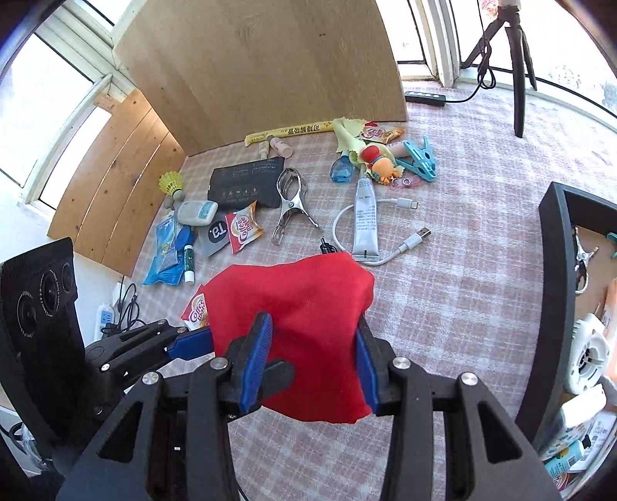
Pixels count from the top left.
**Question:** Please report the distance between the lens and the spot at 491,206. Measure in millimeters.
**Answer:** 191mm

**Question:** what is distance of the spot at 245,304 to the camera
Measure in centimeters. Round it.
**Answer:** 12cm

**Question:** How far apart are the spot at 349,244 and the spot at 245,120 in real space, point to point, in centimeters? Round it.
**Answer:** 32cm

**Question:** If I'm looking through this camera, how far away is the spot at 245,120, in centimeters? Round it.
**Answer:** 38cm

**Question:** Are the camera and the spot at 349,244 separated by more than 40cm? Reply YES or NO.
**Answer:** NO

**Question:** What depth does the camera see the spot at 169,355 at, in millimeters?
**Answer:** 118mm

